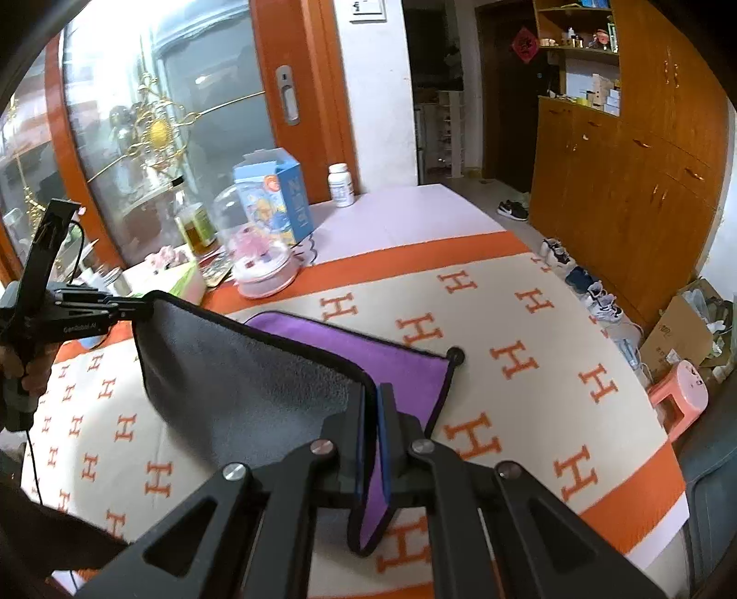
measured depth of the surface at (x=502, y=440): 0.230 m.
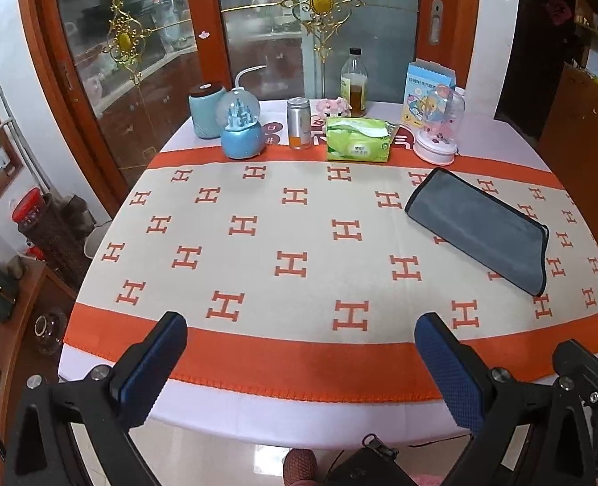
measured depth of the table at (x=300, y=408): 0.285 m.
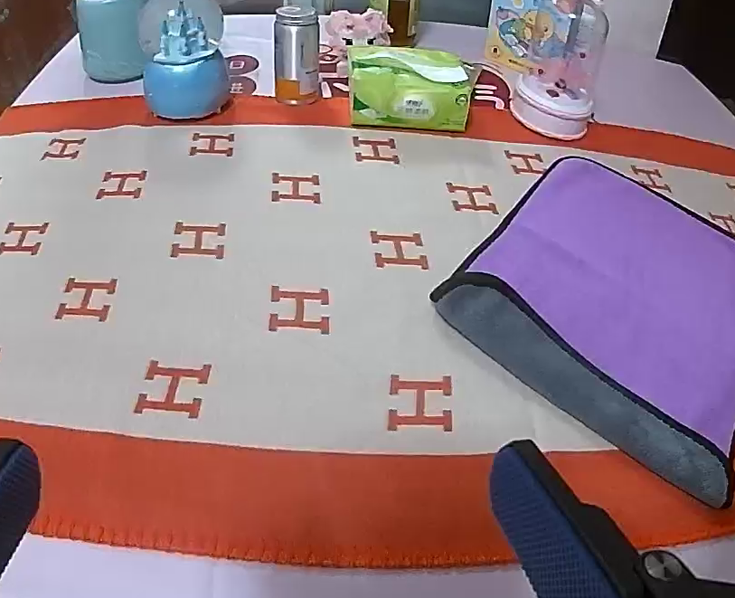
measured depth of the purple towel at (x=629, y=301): 0.474 m.
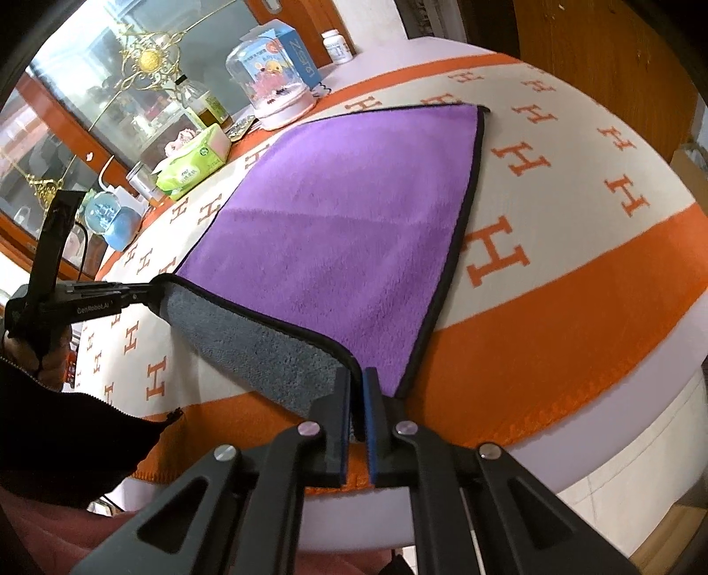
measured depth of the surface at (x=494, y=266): 0.164 m.
